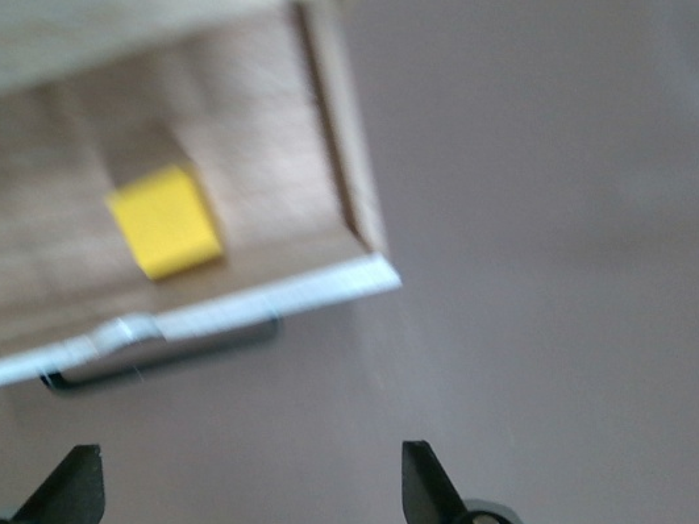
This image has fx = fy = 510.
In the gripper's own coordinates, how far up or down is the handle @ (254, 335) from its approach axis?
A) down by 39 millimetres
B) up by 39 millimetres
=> A
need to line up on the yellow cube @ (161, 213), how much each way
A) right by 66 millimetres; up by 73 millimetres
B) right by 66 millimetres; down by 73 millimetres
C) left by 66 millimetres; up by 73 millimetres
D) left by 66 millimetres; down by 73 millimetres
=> C
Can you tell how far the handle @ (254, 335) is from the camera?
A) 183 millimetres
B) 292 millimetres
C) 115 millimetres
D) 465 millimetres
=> D
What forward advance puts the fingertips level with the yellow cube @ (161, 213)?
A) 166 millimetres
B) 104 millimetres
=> A
